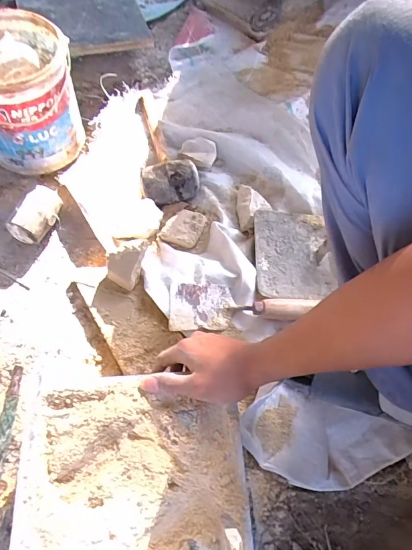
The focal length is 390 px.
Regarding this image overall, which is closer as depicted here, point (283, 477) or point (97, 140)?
point (283, 477)

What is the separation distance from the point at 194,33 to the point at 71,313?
668 millimetres

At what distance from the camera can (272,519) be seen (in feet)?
1.653

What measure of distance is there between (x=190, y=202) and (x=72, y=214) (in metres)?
0.209

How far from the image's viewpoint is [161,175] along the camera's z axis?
0.664m

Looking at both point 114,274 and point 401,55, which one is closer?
point 401,55

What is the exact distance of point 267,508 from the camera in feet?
1.661

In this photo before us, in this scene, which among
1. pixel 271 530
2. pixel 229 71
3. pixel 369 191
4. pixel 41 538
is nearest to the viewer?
pixel 369 191

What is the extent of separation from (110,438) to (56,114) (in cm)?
50.4

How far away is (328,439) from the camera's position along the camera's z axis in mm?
548

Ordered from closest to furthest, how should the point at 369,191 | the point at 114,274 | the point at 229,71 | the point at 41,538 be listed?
the point at 369,191 < the point at 41,538 < the point at 114,274 < the point at 229,71

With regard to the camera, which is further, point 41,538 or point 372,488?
point 372,488

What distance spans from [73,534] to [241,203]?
54.0 centimetres

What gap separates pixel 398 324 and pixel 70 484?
35.0 cm

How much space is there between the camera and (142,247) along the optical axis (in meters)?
0.568

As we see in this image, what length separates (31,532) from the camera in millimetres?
369

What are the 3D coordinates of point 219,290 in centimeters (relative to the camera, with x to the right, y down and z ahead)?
(2.1, 2.3, 60.7)

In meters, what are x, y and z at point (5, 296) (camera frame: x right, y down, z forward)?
(-0.315, 0.033, 0.615)

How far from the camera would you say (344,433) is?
551 mm

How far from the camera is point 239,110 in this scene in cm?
77.3

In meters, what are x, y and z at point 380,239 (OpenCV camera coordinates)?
(0.147, -0.030, 0.331)

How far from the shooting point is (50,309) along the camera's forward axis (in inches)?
24.07

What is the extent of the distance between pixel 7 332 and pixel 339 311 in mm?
490
